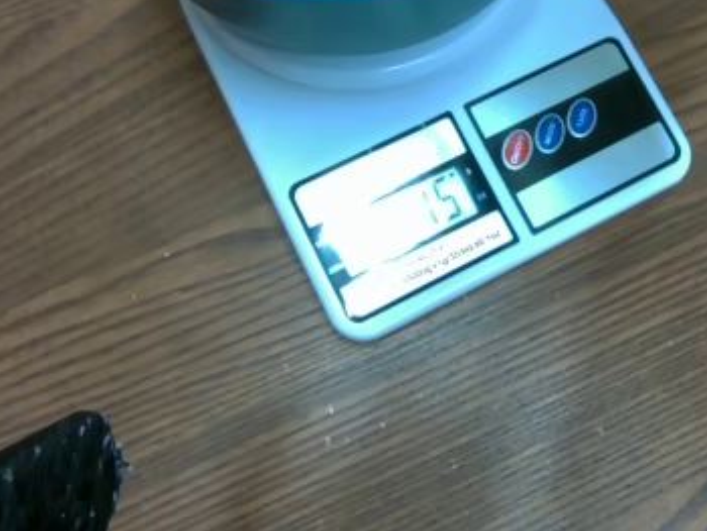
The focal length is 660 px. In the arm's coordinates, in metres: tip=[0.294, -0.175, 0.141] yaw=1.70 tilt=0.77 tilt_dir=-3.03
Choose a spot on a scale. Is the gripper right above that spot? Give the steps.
Scale: at (457, 148)
Spot straight below the gripper: (427, 442)
Error right in the image: about 0.011 m
Error up in the image: about 0.105 m
Image right, in the arm's axes = (cos(yaw), sin(yaw)) = (cos(1.70), sin(1.70)) = (-0.129, 0.992)
Image up, in the arm's axes = (-sin(yaw), cos(yaw)) = (-0.992, -0.129)
Move = error right * image right + error up * image up = 0.011 * (-0.129, 0.992) + 0.105 * (-0.992, -0.129) = (-0.106, -0.003) m
Target = tip + move = (0.294, -0.175) + (-0.106, -0.003) = (0.188, -0.178) m
Length of the move = sqrt((-0.106)^2 + (-0.003)^2) = 0.106 m
Lined up (within 0.02 m)? 0.106 >= 0.02, so no
